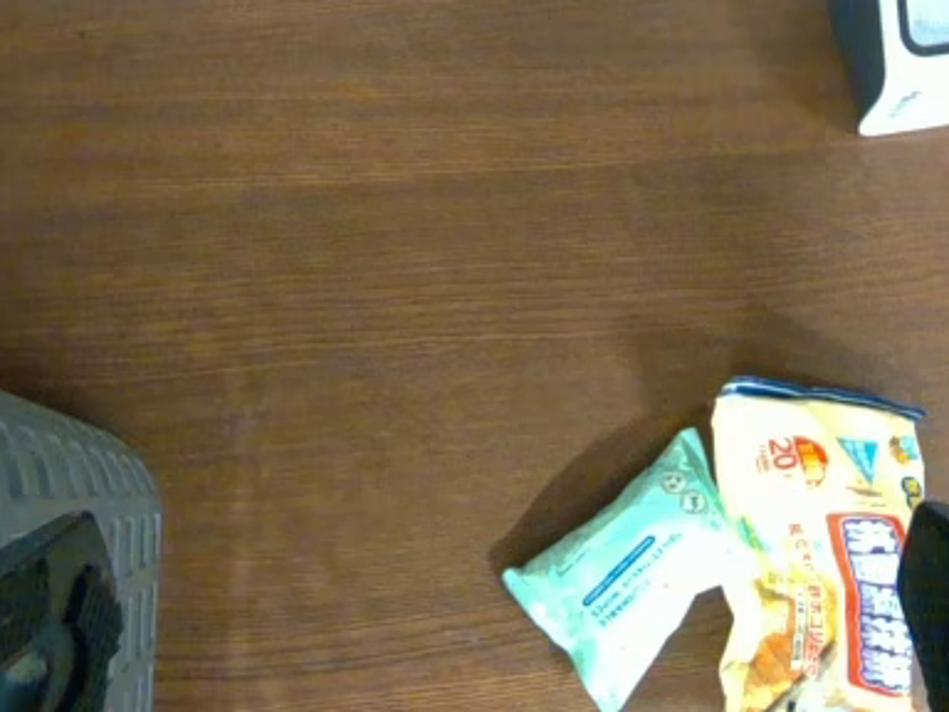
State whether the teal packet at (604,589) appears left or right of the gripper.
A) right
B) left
A)
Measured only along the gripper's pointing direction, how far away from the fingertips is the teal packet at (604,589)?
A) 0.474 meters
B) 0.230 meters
B)
